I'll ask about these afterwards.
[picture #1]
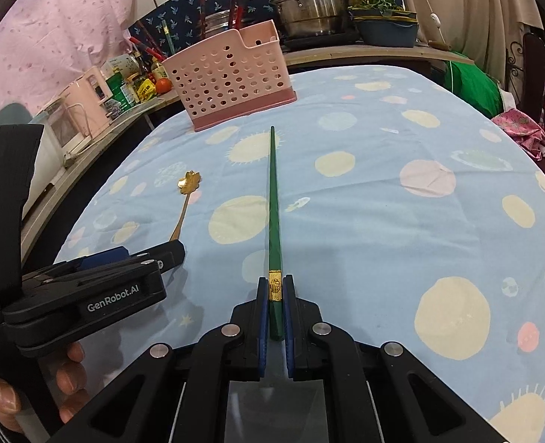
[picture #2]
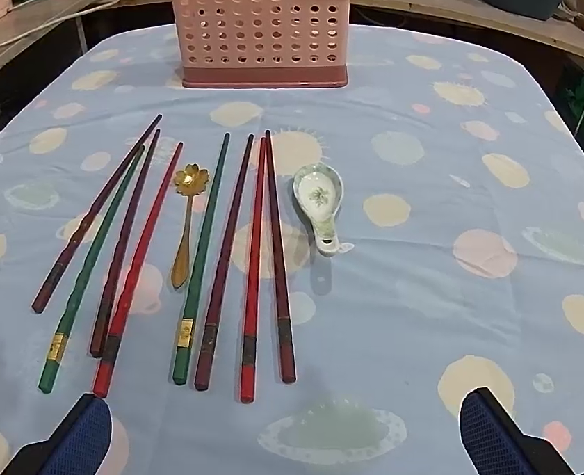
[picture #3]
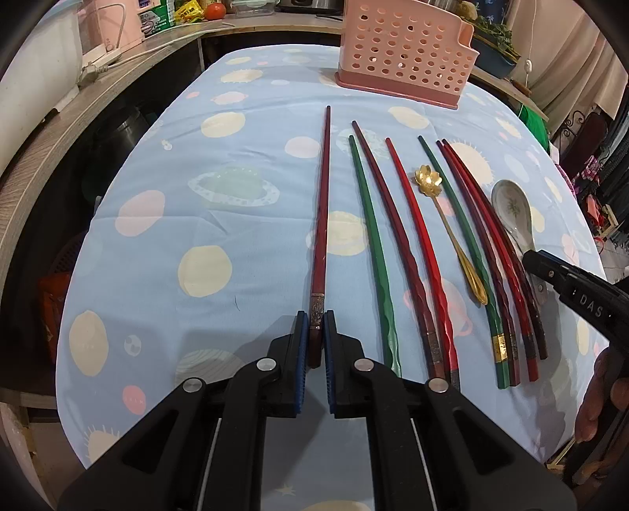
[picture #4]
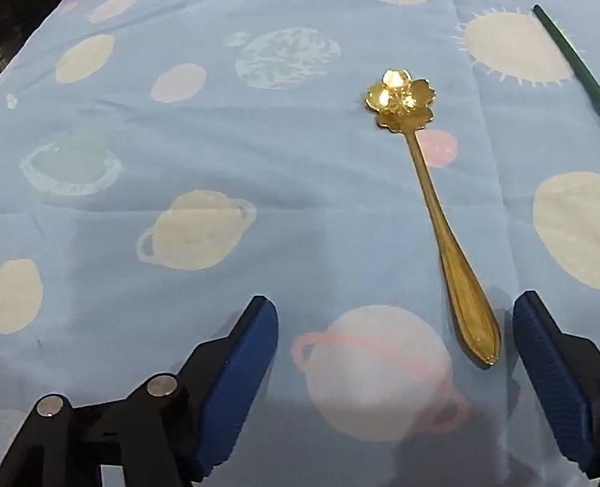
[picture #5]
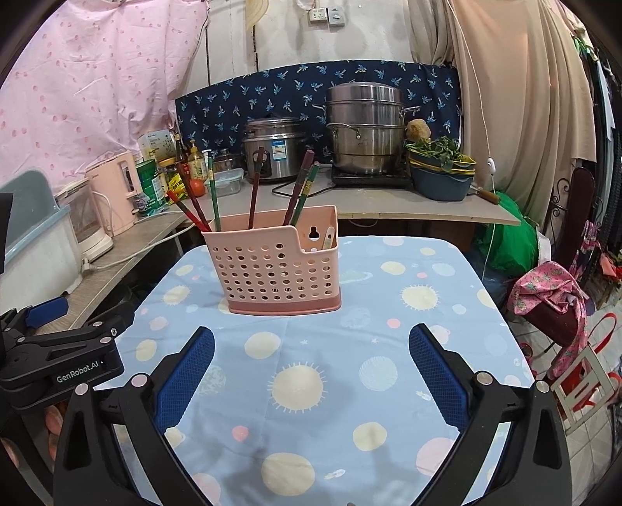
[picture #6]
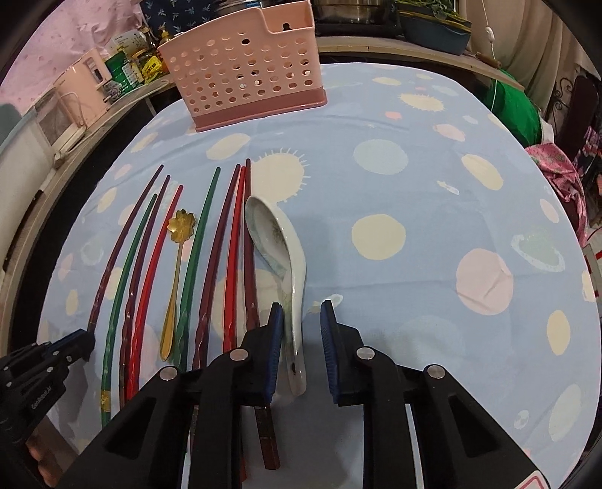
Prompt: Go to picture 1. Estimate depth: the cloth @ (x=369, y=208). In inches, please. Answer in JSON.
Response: {"value_in": 5.8}

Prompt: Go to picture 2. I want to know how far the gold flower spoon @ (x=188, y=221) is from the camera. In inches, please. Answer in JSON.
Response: {"value_in": 12.3}

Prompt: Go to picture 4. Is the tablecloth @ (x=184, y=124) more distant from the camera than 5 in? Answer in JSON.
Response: {"value": true}

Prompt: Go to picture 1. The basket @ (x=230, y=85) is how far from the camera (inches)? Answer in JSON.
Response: {"value_in": 12.2}

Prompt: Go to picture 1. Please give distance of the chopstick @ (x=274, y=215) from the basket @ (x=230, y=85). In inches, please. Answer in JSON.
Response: {"value_in": 10.3}

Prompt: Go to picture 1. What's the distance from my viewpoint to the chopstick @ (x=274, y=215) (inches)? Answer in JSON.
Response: {"value_in": 6.4}

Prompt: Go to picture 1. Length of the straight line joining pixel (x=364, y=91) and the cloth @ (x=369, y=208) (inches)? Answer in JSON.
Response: {"value_in": 10.1}

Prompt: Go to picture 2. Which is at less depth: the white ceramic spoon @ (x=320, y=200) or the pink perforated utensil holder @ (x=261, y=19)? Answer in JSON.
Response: {"value": "white ceramic spoon"}

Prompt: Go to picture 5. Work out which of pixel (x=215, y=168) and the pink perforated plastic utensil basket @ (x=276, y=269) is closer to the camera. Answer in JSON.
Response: {"value": "pink perforated plastic utensil basket @ (x=276, y=269)"}

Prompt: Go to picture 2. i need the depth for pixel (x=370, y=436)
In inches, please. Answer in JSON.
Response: {"value_in": 8.0}

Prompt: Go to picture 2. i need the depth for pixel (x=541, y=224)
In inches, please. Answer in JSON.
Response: {"value_in": 12.3}

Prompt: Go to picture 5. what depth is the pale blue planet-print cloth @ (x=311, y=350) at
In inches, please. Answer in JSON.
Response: {"value_in": 11.9}

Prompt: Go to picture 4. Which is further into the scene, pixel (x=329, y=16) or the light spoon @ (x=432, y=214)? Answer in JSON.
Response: {"value": "pixel (x=329, y=16)"}

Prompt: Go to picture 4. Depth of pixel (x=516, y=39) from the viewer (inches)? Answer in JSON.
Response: {"value_in": 6.9}

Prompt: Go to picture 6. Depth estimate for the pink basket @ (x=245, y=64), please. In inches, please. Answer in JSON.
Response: {"value_in": 7.6}

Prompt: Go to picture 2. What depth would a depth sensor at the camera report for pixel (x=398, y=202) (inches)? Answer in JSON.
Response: {"value_in": 12.7}

